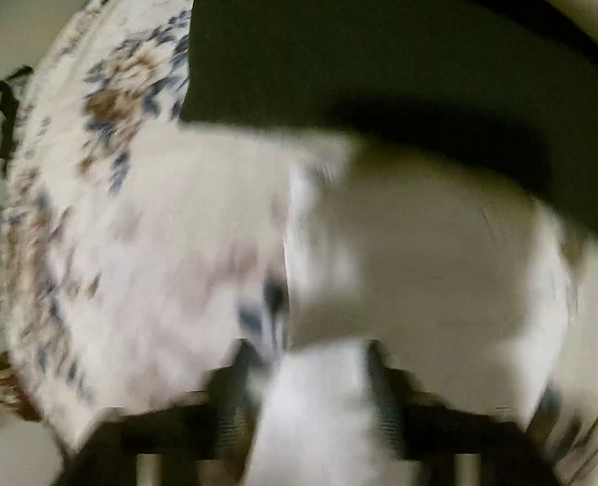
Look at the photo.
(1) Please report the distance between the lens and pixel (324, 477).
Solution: 9.6 centimeters
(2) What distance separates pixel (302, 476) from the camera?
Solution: 9.9 centimeters
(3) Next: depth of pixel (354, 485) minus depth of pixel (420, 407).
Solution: 3.1 centimeters
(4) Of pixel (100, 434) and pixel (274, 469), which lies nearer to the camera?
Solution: pixel (100, 434)
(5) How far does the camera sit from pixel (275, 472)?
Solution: 10.2 centimeters
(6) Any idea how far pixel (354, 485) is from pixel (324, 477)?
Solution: 1.5 centimeters
